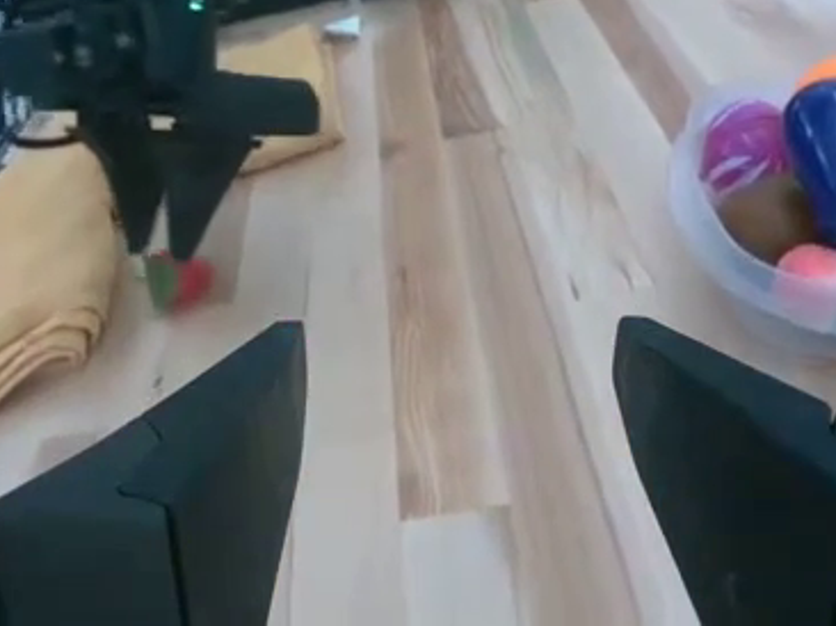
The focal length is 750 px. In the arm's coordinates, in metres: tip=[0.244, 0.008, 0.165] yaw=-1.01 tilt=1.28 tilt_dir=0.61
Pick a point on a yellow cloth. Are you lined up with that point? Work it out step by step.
Yellow cloth: at (19, 259)
Where the gripper would land if it went straight down: below the picture
Offset right in the picture ≈ -0.277 m
Offset up in the picture ≈ 0.273 m
Picture right, in the arm's axes = (cos(yaw), sin(yaw)) = (cos(-1.01), sin(-1.01)) = (0.532, -0.847)
Picture up, in the arm's axes = (-sin(yaw), cos(yaw)) = (0.847, 0.532)
Move = offset right × picture right + offset up × picture up = -0.277 × (0.532, -0.847) + 0.273 × (0.847, 0.532) = (0.084, 0.380) m
New position = tip + move = (0.244, 0.008) + (0.084, 0.380) = (0.328, 0.388) m
Distance to move = √(0.084² + 0.380²) = 0.389 m
Lined up (within 0.02 m)? 0.389 ≥ 0.02, so no
